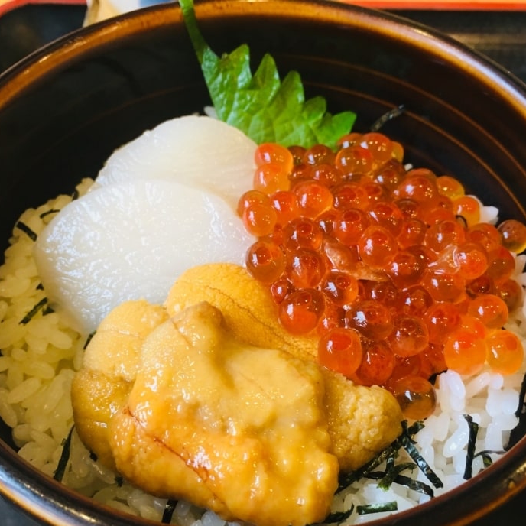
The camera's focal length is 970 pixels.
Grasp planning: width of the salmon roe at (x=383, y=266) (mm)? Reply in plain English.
Width-wise, the salmon roe at (x=383, y=266) comes in at 48 mm.
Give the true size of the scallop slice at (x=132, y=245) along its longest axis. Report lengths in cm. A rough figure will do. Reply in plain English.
Along its longest axis, the scallop slice at (x=132, y=245) measures 5 cm.
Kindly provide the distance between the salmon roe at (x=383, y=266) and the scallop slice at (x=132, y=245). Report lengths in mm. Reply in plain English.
The distance separating the salmon roe at (x=383, y=266) and the scallop slice at (x=132, y=245) is roughly 55 mm.
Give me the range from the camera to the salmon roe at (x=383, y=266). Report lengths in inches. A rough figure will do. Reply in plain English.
The camera sees the salmon roe at (x=383, y=266) at a depth of 8 in.
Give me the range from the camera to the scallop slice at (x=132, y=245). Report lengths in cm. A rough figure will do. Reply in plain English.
Relative to the camera, the scallop slice at (x=132, y=245) sits at a depth of 21 cm.
